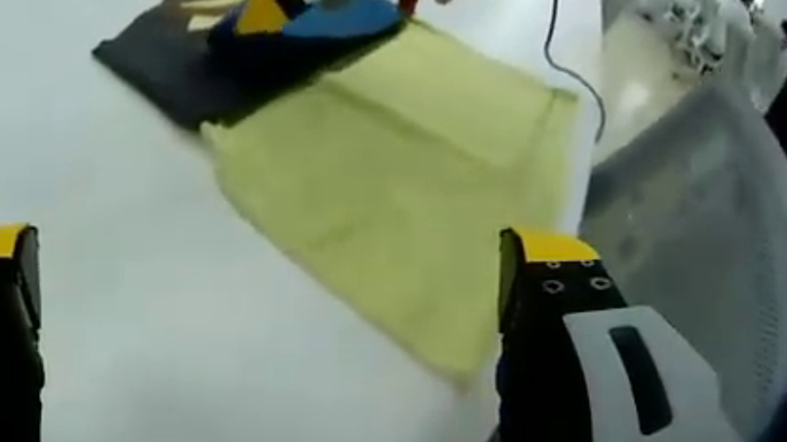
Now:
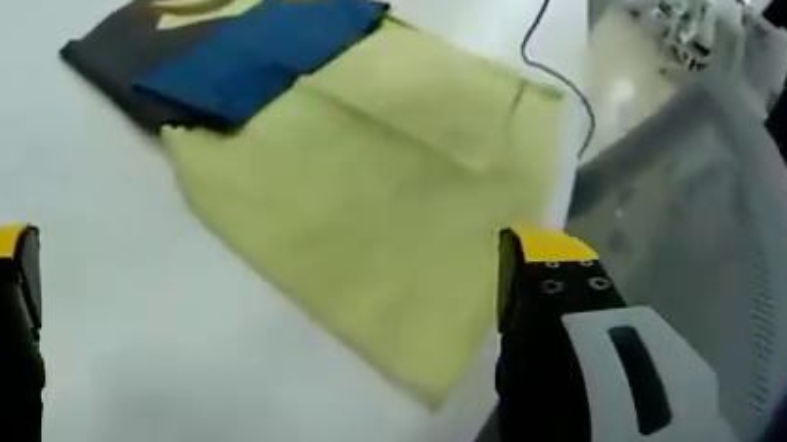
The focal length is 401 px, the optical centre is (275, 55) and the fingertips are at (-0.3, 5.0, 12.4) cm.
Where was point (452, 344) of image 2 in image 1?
[477, 331]
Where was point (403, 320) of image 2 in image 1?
[433, 309]
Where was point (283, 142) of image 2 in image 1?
[314, 139]
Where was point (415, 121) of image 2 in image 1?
[438, 120]
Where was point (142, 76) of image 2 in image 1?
[175, 75]
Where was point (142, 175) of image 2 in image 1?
[178, 172]
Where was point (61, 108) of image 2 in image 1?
[93, 107]
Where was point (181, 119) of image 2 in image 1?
[217, 117]
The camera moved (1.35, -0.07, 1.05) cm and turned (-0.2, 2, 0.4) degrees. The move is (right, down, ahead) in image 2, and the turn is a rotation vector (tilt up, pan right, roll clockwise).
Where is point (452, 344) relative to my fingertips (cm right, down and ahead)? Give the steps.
In image 1: (477, 331)
Lens distortion: large, but it mostly cancels out here
Without the rotation = (477, 331) rotated by (0.2, -2, -0.4) degrees = (461, 323)
Shift in y = 323 - 344 = -21 px
Pixels from centre = 323 - 55 = 268 px
Depth = (focal length * move down - pixels from centre * move ahead) / shift = (401 * (-0.07) - 268 * 1.05) / (-21) = (-28.07 - 281.4) / (-21) = -309.47 / (-21) = 14.7 cm
Right of the camera ~ 8.9 cm
Down from the camera ~ 14.5 cm
From the fingertips = (right, down, depth) - fingertips = (8.9, 14.5, 14.7) - (-0.3, 5.0, 12.4) = (9.2, 9.5, 2.3) cm
Would the fingertips close on that exact spot? no
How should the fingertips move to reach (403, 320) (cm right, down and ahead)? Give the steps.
In image 1: (433, 309)
Lens distortion: large, but it mostly cancels out here
Without the rotation = (433, 309) rotated by (0.2, -2, -0.4) degrees = (418, 303)
Shift in y = 303 - 320 = -17 px
Pixels from centre = 303 - 55 = 248 px
Depth = (focal length * move down - pixels from centre * move ahead) / shift = (401 * (-0.07) - 248 * 1.05) / (-17) = (-28.07 - 260.4) / (-17) = -288.47 / (-17) = 17.0 cm
Right of the camera ~ 6.8 cm
Down from the camera ~ 14.0 cm
From the fingertips = (right, down, depth) - fingertips = (6.8, 14.0, 17.0) - (-0.3, 5.0, 12.4) = (7.1, 9.0, 4.6) cm
Would the fingertips close on that exact spot? no
